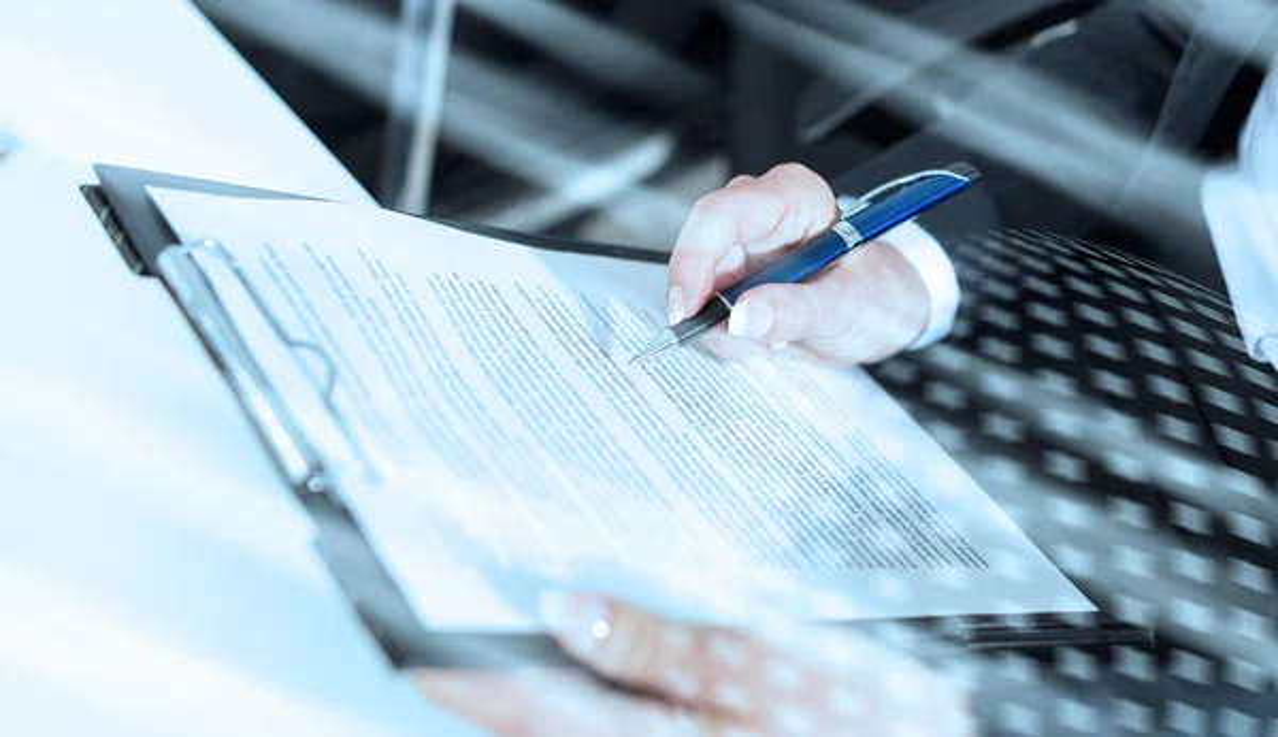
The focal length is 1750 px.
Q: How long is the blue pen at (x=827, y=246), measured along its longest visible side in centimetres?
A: 15.5 centimeters
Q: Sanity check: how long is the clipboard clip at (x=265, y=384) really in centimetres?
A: 9.5 centimeters
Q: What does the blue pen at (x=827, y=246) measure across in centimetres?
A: 1.1 centimeters
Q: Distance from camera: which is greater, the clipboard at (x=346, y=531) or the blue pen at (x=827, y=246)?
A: The blue pen
